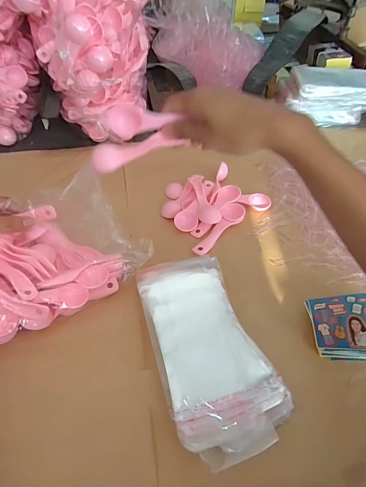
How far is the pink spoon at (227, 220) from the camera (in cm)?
46.2
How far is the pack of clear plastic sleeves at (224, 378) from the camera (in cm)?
34.2
